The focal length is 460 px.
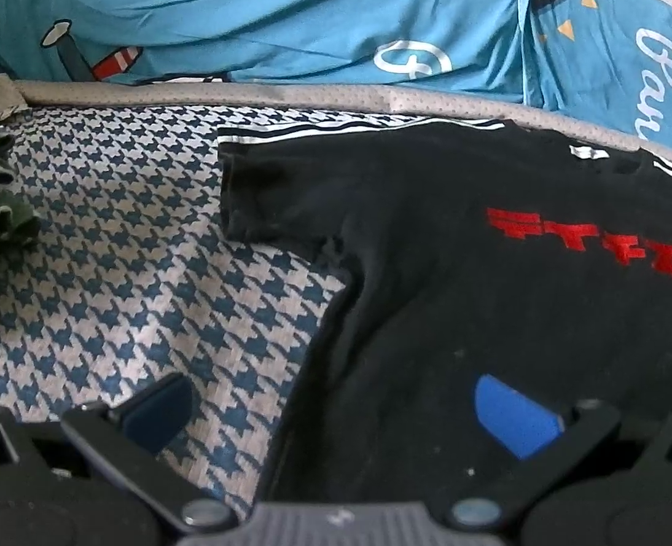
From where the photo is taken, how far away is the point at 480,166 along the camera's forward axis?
0.339 metres

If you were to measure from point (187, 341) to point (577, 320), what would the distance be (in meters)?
0.230

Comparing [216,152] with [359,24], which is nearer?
[216,152]

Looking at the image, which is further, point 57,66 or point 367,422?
point 57,66

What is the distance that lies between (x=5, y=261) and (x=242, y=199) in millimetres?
187

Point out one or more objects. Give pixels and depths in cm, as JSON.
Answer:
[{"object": "houndstooth-covered bed", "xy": [104, 277], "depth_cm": 27.6}]

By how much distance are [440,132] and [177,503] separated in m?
0.360

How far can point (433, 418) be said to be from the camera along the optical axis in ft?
0.698

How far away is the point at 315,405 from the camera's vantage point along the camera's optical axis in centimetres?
21.5

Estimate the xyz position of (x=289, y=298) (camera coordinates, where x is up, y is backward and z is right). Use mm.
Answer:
(-15, -272, -28)

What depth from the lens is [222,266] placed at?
0.282 metres

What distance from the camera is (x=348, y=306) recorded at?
0.258 m

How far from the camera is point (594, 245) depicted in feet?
0.975

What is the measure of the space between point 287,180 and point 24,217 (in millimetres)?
198

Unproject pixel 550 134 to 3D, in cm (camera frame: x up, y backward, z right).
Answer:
(13.1, -38.4, 20.2)

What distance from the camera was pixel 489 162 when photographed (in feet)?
1.125

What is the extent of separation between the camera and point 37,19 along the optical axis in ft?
1.355

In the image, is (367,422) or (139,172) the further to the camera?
(139,172)
